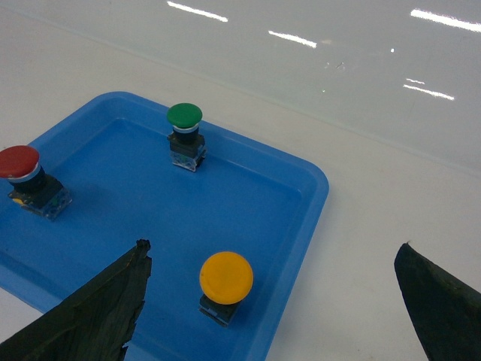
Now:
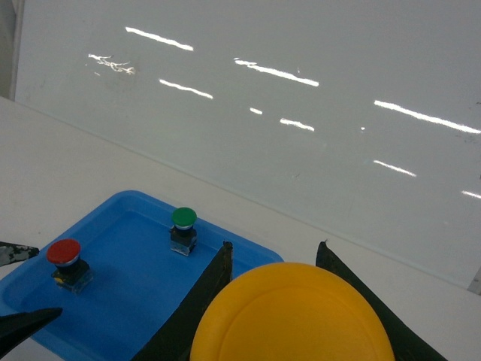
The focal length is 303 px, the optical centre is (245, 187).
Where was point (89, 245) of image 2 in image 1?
[67, 161]
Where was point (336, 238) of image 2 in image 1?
[388, 147]
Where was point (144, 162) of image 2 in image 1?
[137, 61]
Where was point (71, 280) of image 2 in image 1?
[36, 201]
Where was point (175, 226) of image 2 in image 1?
[174, 130]
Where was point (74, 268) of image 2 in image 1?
[38, 185]
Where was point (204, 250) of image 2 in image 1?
[217, 164]
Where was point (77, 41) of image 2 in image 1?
out of view
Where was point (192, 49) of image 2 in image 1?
out of view
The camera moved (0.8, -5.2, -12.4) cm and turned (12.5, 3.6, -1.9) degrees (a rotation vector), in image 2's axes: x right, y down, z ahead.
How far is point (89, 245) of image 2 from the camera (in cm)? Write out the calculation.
In image 1: (67, 161)
Lens distortion: small
Corrected for the turn = (67, 161) rotated by (-12.5, -3.6, 1.9) degrees = (40, 221)
Shift in x = 40 - 89 = -49 px
Pixels from centre = 40 - 245 = -205 px
Depth = (focal length · move right - pixels from centre · move ahead) / shift = (303 · 0.8 - (-205) · (-12.4)) / (-49) = (242.4 - 2542) / (-49) = -2299.6 / (-49) = 46.9 cm
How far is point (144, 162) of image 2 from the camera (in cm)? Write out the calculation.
In image 1: (137, 61)
Lens distortion: small
Corrected for the turn = (137, 61) rotated by (-12.5, -3.6, 1.9) degrees = (126, 128)
Shift in y = 128 - 162 = -34 px
Pixels from centre = 128 - 187 = -59 px
Depth = (focal length · move down - pixels from centre · move ahead) / shift = (303 · (-5.2) - (-59) · (-12.4)) / (-34) = (-1575.6 - 731.6) / (-34) = -2307.2 / (-34) = 67.9 cm
